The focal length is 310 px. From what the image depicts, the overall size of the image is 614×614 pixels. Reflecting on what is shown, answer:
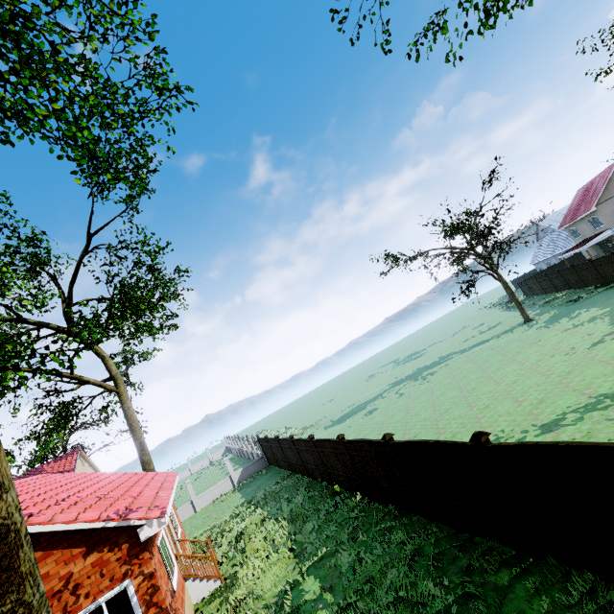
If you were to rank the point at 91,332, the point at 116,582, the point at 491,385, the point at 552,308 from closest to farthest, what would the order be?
1. the point at 91,332
2. the point at 116,582
3. the point at 491,385
4. the point at 552,308

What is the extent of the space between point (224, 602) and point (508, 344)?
76.7 ft

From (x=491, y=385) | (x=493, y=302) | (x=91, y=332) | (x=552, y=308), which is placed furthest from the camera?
(x=493, y=302)

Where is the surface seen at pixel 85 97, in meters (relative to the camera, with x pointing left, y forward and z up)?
(6.35, 8.82, 6.02)

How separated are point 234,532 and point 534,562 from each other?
1375cm

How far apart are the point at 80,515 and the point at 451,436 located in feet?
43.0

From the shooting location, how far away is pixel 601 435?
8.46 m

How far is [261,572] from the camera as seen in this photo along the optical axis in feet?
34.7

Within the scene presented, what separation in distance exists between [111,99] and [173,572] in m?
17.5

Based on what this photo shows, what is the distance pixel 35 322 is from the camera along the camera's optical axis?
27.7 meters

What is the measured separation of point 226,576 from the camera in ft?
38.0

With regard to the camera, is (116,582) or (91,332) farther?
(116,582)

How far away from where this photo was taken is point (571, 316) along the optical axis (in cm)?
2211

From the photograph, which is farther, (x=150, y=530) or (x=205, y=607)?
(x=205, y=607)

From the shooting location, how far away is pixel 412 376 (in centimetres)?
3122

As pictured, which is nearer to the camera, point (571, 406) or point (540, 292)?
point (571, 406)

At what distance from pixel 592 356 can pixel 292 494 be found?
15776 mm

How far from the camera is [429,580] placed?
6.79m

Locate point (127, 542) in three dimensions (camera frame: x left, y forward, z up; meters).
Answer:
(4.56, 7.78, -5.97)

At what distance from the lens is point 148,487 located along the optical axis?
11672mm

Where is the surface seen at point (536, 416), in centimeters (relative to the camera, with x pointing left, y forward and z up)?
(-833, 1113, -398)

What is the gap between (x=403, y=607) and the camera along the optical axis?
6406 millimetres

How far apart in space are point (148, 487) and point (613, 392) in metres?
16.7
